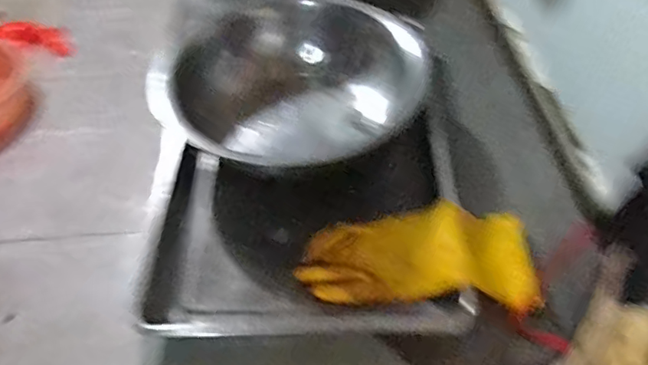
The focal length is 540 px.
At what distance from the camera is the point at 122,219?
1.94 metres

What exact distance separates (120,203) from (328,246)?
1.46m

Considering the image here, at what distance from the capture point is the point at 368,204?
85.4 centimetres

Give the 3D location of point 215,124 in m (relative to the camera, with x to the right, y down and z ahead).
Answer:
(-0.185, -0.099, 0.927)

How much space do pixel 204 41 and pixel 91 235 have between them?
4.100 feet

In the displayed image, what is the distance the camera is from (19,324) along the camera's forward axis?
5.864 ft

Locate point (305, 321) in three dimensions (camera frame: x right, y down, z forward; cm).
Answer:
(-2.1, 15.7, 61.1)

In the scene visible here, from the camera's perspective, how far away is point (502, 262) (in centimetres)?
67.3

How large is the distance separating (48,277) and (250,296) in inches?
56.92

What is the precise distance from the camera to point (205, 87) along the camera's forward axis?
92.8 cm

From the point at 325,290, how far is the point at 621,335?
32.3 cm

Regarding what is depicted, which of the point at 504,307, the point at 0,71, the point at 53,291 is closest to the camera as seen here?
the point at 504,307

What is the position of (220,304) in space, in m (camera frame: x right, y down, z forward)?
(-0.131, 0.156, 0.691)

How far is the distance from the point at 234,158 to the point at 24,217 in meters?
1.44

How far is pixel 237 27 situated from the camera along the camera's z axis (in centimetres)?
91.5

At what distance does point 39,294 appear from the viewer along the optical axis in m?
1.82

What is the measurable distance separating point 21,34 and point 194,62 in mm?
1995

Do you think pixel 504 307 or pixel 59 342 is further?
pixel 59 342

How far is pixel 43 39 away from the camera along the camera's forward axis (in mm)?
2467

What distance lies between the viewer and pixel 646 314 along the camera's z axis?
48.2 cm

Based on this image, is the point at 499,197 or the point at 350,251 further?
the point at 499,197

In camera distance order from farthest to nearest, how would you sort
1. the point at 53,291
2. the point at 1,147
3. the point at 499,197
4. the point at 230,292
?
1. the point at 1,147
2. the point at 53,291
3. the point at 499,197
4. the point at 230,292

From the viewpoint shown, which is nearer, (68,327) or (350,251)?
(350,251)
